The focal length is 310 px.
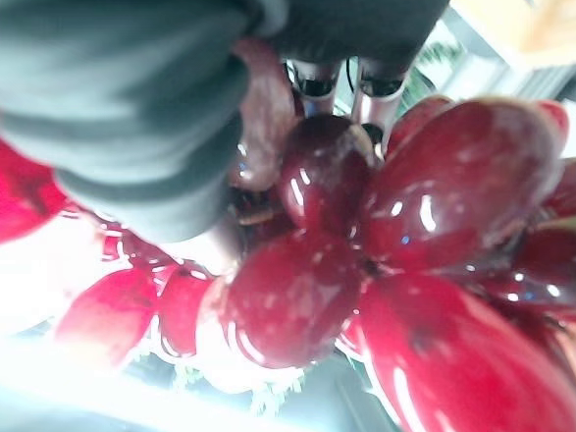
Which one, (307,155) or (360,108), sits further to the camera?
(360,108)

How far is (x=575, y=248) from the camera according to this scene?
2.60 inches

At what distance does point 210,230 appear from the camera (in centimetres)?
7.8

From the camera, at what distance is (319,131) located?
0.272ft

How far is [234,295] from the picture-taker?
3.14 inches

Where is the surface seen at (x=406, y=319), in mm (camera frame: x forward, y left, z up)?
(67, -25, -22)

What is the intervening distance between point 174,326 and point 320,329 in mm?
61

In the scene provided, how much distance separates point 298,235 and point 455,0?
1.334ft

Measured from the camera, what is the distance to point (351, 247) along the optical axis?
0.264 feet

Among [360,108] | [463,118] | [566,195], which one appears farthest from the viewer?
[360,108]

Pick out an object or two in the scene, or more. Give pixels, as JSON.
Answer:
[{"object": "glossy grapes", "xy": [361, 263]}]

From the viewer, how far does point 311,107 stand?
0.135 meters

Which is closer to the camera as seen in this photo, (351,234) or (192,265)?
(351,234)

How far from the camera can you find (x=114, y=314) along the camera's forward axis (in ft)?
0.345

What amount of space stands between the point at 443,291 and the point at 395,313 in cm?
1.1

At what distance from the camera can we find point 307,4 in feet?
0.208

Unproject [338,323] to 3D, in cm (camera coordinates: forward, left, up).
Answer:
(7.7, -1.2, -2.7)
